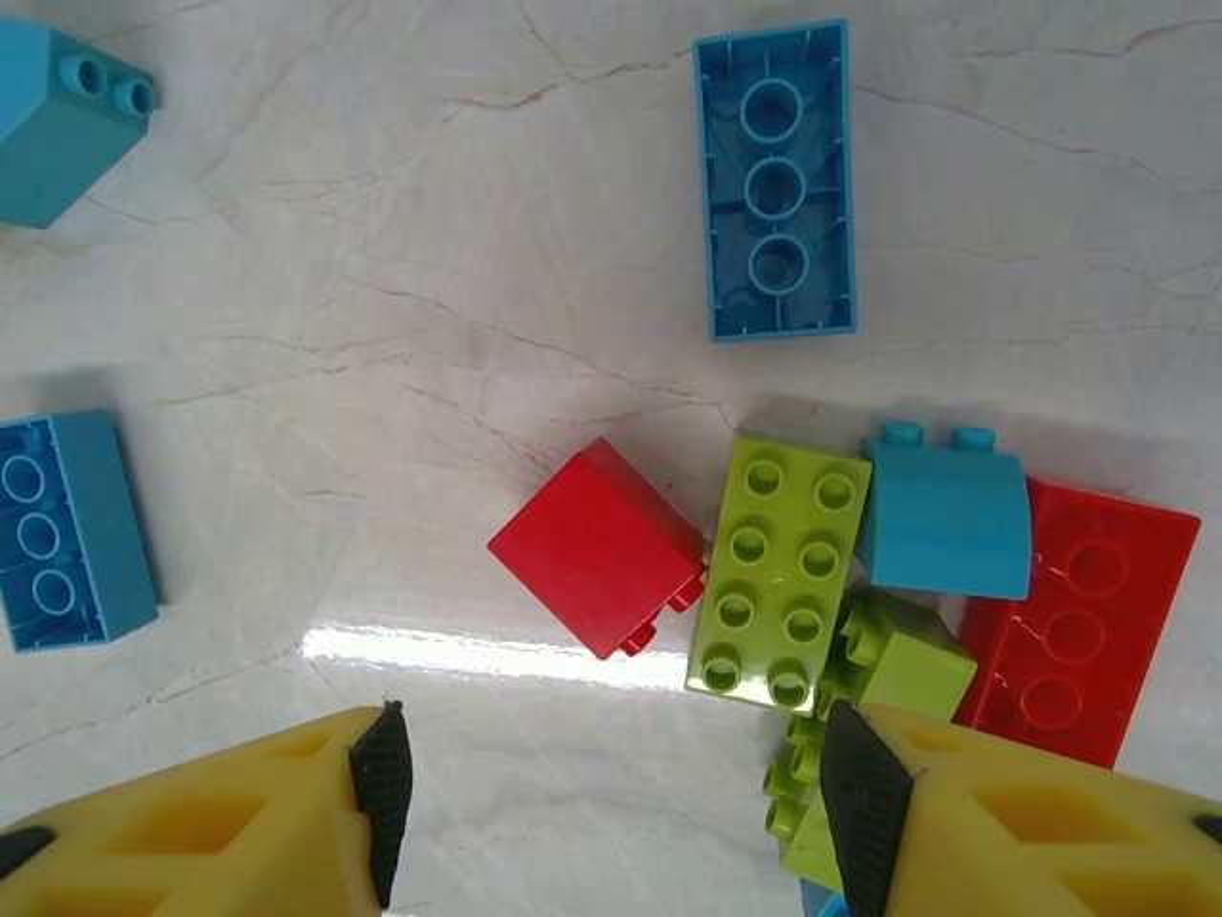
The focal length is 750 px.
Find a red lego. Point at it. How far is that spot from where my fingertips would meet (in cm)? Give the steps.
Where the fingertips would meet: pixel (614, 744), depth: about 9.3 cm
Red lego: pixel (600, 549), depth: about 16.8 cm
Forward = object depth - fingertip depth = 16.8 - 9.3 = 7.5 cm
Right of the fingertips: about -0.2 cm
Down from the fingertips: about -1.5 cm
Straight-line distance = sqrt(forward^2 + right^2 + down^2) = sqrt(7.5^2 + (-0.2)^2 + (-1.5)^2) = 7.7 cm
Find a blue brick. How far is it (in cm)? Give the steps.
Position in the image: (770, 86)
Edge pixels: (703, 185), (850, 177)
Size in the image = sqrt((850 - 703)^2 + (185 - 177)^2) = 147 px
Physical size: about 3.1 cm
Distance from the camera = focal length * physical size / size in the image = 750 * 3.1 / 147 = 15.8 cm
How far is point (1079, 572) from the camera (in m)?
0.160
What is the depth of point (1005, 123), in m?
0.170
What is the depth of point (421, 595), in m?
0.211
